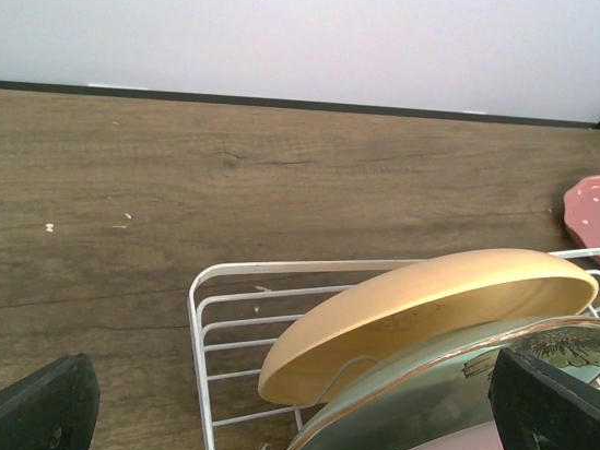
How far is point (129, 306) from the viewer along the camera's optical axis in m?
0.326

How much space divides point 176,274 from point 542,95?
2.224 ft

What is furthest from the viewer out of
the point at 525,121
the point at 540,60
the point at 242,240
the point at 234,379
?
the point at 525,121

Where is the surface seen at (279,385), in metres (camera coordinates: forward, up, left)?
(0.255, -0.096, 0.013)

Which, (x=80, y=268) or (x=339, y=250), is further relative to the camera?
(x=339, y=250)

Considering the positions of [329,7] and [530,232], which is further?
[530,232]

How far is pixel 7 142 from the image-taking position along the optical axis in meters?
0.373

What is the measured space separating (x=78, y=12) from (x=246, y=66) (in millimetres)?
184

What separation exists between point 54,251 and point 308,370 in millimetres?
221

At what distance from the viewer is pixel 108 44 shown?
1.437 feet

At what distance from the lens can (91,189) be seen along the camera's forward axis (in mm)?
374

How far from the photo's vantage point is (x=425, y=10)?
1.688ft

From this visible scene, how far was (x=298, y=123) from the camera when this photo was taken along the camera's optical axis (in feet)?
1.689

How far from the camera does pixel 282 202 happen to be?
0.436 m

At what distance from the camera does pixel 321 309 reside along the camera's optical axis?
0.650 feet

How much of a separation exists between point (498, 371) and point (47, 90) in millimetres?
504

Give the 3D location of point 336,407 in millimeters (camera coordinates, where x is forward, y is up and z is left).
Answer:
(176, -75, -15)
